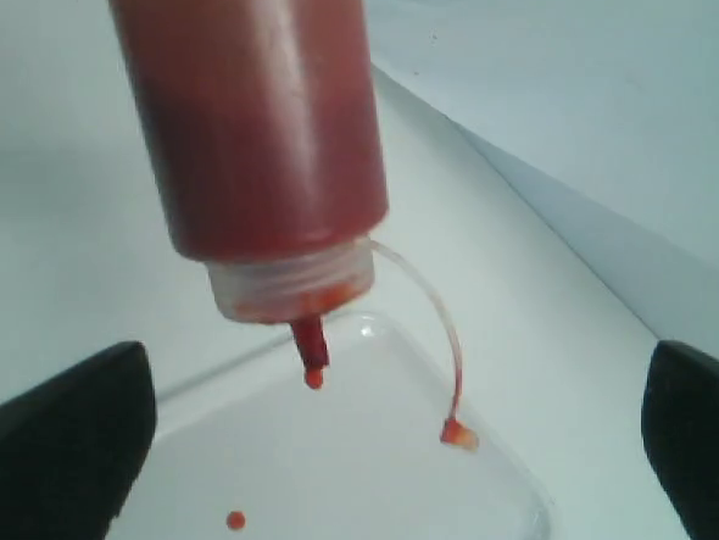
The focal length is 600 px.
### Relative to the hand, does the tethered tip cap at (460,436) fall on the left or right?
Right!

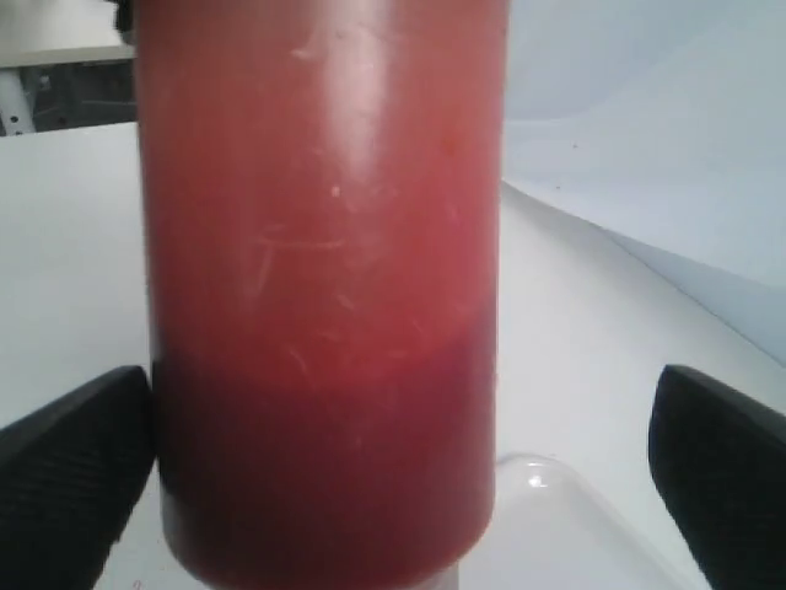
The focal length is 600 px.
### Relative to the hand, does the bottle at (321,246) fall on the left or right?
Left!

